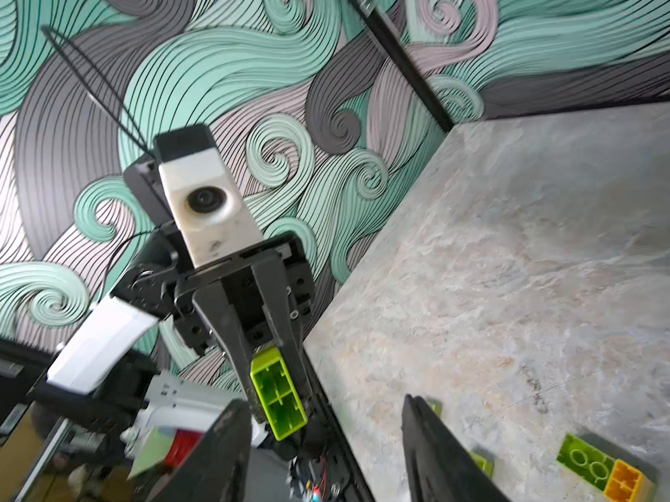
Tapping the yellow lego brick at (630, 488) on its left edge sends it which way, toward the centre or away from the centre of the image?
Away from the centre

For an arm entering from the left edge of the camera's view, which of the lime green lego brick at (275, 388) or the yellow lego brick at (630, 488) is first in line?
The lime green lego brick

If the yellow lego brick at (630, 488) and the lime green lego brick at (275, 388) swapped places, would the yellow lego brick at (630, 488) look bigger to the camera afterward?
Yes

